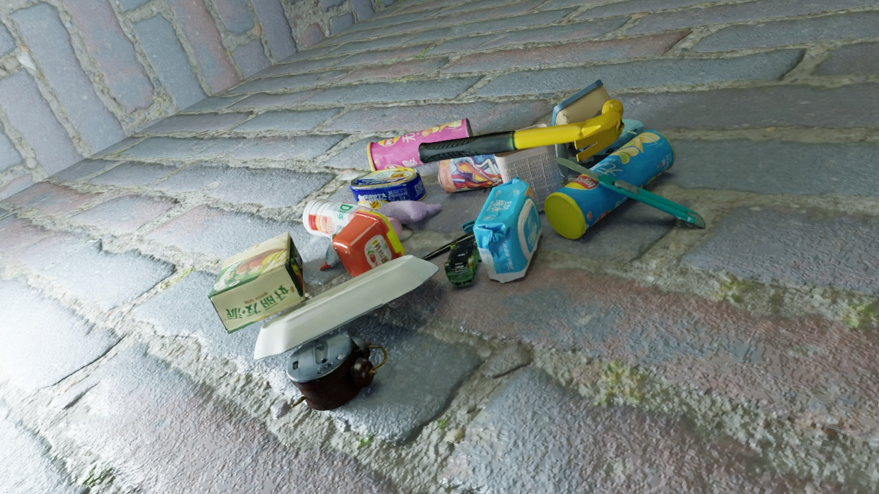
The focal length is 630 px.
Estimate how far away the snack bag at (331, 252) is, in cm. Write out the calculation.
Edge pixels: (331, 238), (320, 270)
Actual size across the line of sight ≈ 5.3 cm
Size in the image = √((331 − 320)² + (270 − 238)²) = 34 px
Depth = focal length × actual size ÷ size in the image = 630 × 5.3 ÷ 34 = 98.2 cm
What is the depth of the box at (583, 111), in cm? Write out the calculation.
Edge pixels: (602, 83), (556, 149)
Actual size across the line of sight ≈ 13.4 cm
Size in the image = √((602 − 556)² + (149 − 83)²) = 80 px
Depth = focal length × actual size ÷ size in the image = 630 × 13.4 ÷ 80 = 105.5 cm
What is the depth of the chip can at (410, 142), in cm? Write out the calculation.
Edge pixels: (368, 160), (471, 134)
Actual size across the line of sight ≈ 21.5 cm
Size in the image = √((471 − 368)² + (160 − 134)²) = 106 px
Depth = focal length × actual size ÷ size in the image = 630 × 21.5 ÷ 106 = 127.8 cm
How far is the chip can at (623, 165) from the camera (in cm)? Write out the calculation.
Edge pixels: (551, 226), (665, 137)
Actual size across the line of sight ≈ 20.8 cm
Size in the image = √((665 − 551)² + (226 − 137)²) = 145 px
Depth = focal length × actual size ÷ size in the image = 630 × 20.8 ÷ 145 = 90.4 cm
